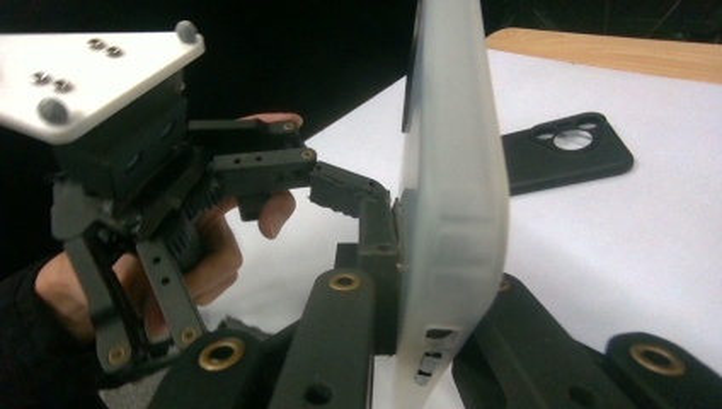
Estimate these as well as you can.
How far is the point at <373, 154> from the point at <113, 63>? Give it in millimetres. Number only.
323
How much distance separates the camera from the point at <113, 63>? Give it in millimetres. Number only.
126
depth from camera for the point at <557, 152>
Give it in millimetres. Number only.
311
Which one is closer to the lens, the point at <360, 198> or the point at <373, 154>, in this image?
point at <360, 198>
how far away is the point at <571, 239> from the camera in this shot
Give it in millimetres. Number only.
262
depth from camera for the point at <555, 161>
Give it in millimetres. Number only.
306
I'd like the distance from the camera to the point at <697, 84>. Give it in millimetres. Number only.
322
